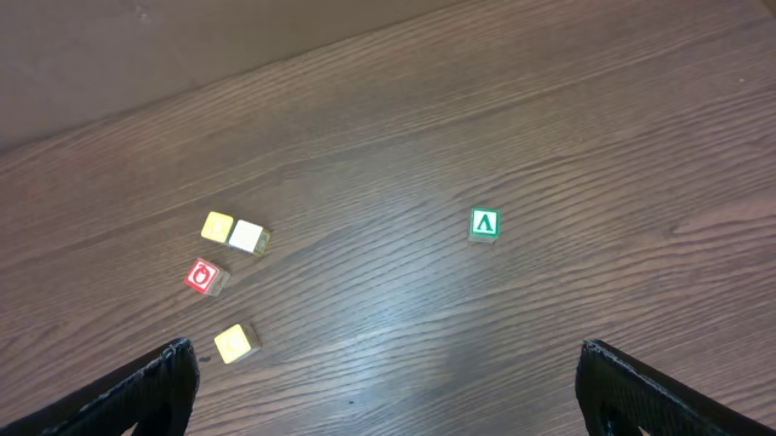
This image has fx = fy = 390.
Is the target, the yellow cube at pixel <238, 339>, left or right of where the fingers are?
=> Confirmed: left.
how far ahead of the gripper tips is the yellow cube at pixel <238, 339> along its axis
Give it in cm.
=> 23.9cm or so.
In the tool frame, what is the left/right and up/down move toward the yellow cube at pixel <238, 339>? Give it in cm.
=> It's 15.1cm to the left and 21.0cm down in the gripper's frame.
